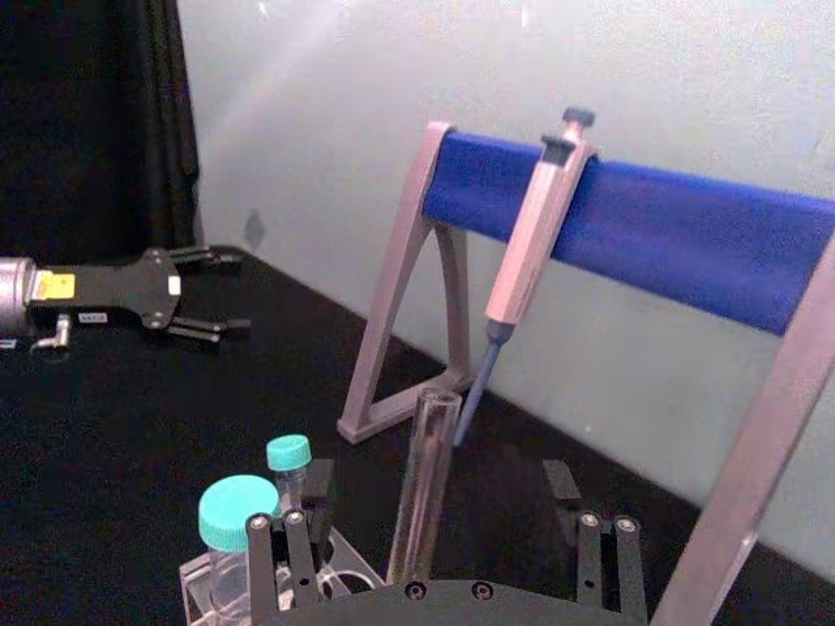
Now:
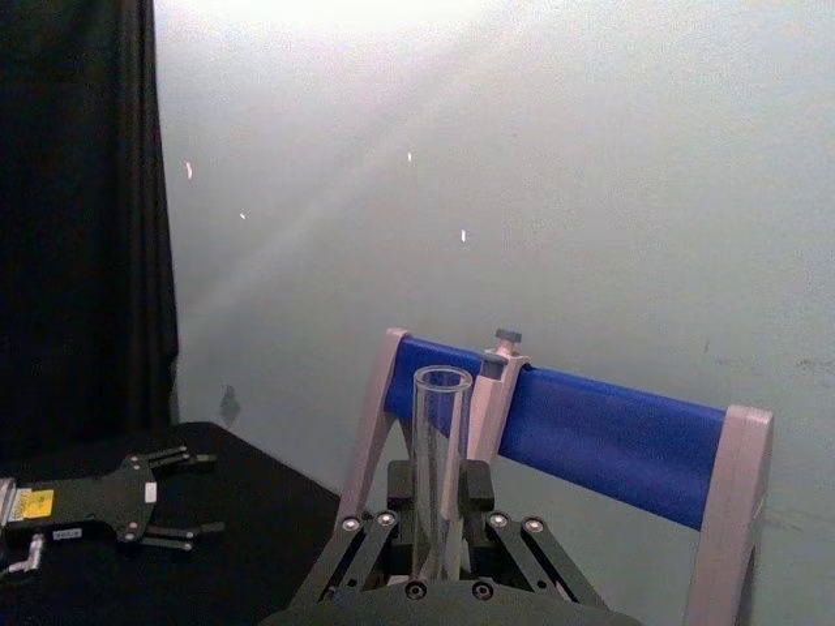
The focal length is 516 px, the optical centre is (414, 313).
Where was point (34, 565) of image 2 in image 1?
[62, 342]
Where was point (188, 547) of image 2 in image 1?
[215, 339]
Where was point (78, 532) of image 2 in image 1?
[104, 317]
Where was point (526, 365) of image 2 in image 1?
[594, 157]
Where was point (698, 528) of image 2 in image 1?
[781, 336]
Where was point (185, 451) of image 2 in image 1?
[209, 251]
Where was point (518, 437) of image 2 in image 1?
[576, 238]
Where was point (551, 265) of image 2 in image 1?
[632, 50]
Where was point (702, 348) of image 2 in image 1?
[809, 151]
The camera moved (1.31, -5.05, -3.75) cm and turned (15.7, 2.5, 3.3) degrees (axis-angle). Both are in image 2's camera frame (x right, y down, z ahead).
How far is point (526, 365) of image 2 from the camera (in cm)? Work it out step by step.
Same point in image 1: (594, 157)
Lens distortion: small
Without the rotation = (594, 157) rotated by (-15.7, -2.5, -3.3) degrees = (557, 295)
Shift in y = 295 - 365 = -70 px
Pixels from centre = 295 - 313 = -18 px
Depth = (focal length × move down - pixels from centre × move ahead) / shift = (516 × (-5.05) - (-18) × (-3.75)) / (-70) = (-2605.8 - 67.5) / (-70) = -2673.3 / (-70) = 38.2 cm
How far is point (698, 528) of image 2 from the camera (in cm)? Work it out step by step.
Same point in image 1: (781, 336)
Lens distortion: small
Without the rotation = (781, 336) rotated by (-15.7, -2.5, -3.3) degrees = (768, 459)
Shift in x = 768 - 698 = 70 px
Pixels from centre = 768 - 414 = 354 px
Depth = (focal length × move right - pixels from centre × move ahead) / shift = (516 × 1.31 - 354 × (-3.75)) / 70 = (675.96 - (-1327.5)) / 70 = 2003.46 / 70 = 28.6 cm
